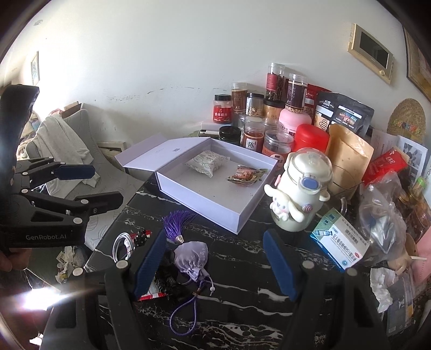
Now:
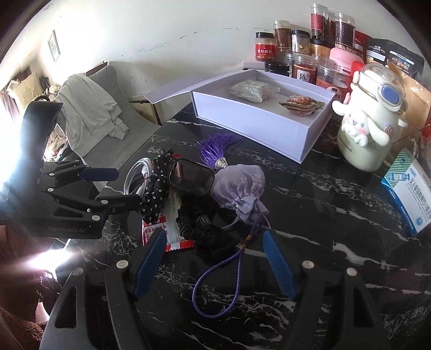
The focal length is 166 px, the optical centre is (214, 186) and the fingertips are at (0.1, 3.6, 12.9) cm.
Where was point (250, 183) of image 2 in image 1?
[197, 259]
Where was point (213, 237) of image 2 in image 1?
[178, 291]
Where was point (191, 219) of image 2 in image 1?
[164, 280]
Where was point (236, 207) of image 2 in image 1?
[189, 274]
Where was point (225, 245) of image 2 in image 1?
[185, 295]
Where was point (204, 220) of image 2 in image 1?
[171, 280]
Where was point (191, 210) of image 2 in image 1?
[163, 274]
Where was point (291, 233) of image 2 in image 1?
[227, 284]
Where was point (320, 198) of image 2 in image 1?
[249, 259]
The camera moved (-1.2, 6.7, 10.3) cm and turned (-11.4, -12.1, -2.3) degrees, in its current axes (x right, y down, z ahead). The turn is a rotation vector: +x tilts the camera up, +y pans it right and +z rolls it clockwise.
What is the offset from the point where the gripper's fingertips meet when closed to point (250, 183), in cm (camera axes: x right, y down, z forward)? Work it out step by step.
Same point in image 1: (197, 259)
Lens distortion: too large to triangulate
Estimated depth ≈ 15.6 cm
Right of the camera = (x - centre x) × depth / focal length = (250 - 214) × 15.6 / 166 = 3.4 cm
Down from the camera = (y - centre y) × depth / focal length = (183 - 186) × 15.6 / 166 = -0.3 cm
From the fingertips = (right, down, depth) - fingertips = (3.4, -0.3, 15.6) - (0.1, 3.6, 12.9) = (3.3, -3.9, 2.7) cm
Between the fingers? no
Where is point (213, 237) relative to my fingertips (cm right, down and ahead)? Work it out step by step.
Same point in image 1: (178, 291)
Lens distortion: too large to triangulate
Estimated depth ≈ 14.0 cm
Right of the camera ≈ -0.1 cm
Down from the camera ≈ 4.5 cm
From the fingertips = (right, down, depth) - fingertips = (-0.1, 4.5, 14.0) - (0.1, 3.6, 12.9) = (-0.2, 0.9, 1.1) cm
Between the fingers? maybe
